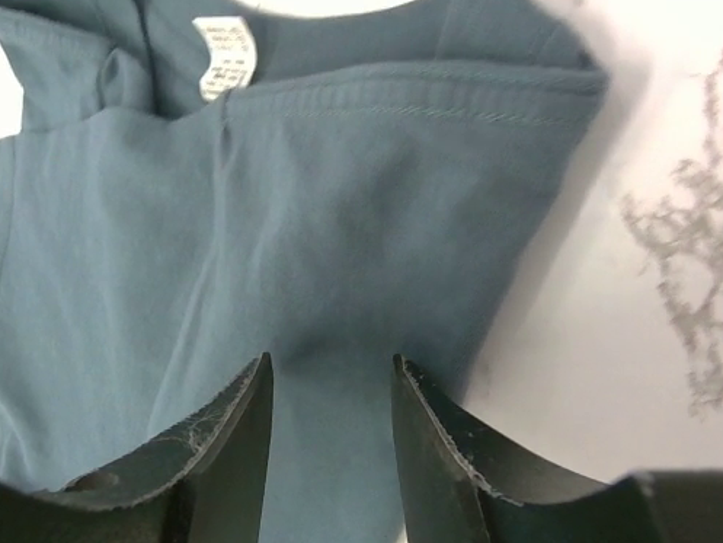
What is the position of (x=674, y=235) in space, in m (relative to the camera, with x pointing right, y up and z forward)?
(0.066, 0.008, 0.123)

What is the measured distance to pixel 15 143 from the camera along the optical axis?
263mm

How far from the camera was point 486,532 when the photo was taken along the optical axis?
0.188ft

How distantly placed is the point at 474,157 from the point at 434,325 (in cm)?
4.1

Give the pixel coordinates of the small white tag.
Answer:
(224, 57)

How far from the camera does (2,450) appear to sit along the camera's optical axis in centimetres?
25.2

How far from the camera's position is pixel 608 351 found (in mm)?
129

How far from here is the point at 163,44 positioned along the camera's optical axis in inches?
8.27

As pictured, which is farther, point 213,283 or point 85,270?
point 85,270

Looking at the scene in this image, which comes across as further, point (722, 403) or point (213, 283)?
point (213, 283)

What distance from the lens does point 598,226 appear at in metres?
0.132

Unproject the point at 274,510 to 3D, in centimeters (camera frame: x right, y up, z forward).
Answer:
(-2.6, -7.1, 16.4)

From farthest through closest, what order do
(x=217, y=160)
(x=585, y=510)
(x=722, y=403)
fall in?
1. (x=217, y=160)
2. (x=722, y=403)
3. (x=585, y=510)

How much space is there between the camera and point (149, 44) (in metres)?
0.215

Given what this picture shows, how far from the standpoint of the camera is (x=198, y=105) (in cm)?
19.6

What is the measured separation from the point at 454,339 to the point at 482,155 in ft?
0.146

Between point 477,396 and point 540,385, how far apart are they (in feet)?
0.054

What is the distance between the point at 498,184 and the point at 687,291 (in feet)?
0.149
